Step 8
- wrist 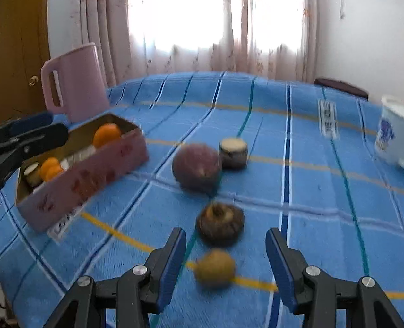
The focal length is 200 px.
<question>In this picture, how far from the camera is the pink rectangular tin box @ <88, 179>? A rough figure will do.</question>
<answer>210 mm</answer>
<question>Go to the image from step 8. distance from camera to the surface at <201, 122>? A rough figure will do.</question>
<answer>348 mm</answer>
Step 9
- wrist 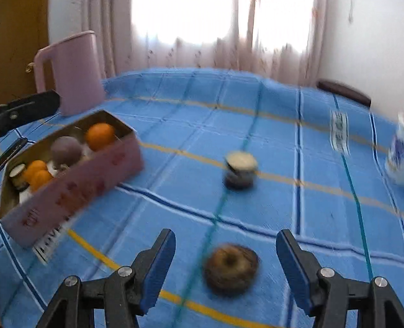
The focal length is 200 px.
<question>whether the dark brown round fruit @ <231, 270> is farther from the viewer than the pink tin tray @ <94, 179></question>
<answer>No</answer>
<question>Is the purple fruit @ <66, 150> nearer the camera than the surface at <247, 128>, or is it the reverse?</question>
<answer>The purple fruit @ <66, 150></answer>
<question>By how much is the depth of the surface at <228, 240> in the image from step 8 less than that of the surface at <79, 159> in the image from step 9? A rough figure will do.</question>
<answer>90 mm</answer>
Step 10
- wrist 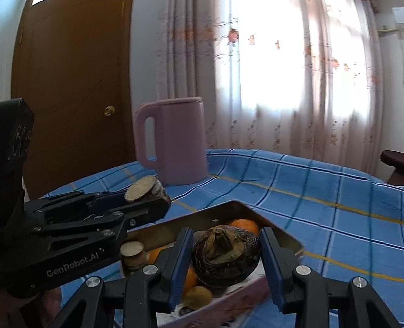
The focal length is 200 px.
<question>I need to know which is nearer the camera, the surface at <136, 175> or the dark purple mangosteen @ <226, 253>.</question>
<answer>The dark purple mangosteen @ <226, 253></answer>
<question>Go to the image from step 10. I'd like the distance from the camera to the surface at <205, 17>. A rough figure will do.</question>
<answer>926 mm</answer>
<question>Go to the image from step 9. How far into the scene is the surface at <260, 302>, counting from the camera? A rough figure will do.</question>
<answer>108 mm</answer>
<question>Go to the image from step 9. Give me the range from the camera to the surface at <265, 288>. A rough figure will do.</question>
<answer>117 mm</answer>
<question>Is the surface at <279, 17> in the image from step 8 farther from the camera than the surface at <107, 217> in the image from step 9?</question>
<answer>Yes</answer>
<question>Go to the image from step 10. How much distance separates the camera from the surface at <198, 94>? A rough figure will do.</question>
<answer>1074 mm</answer>
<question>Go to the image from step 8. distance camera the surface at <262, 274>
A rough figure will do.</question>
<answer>124 mm</answer>
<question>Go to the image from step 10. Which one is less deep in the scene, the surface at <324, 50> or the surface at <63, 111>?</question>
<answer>The surface at <63, 111></answer>
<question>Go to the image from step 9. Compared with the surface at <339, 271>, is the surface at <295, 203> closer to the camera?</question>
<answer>No</answer>
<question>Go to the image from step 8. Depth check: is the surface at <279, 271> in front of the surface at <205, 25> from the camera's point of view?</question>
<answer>Yes</answer>
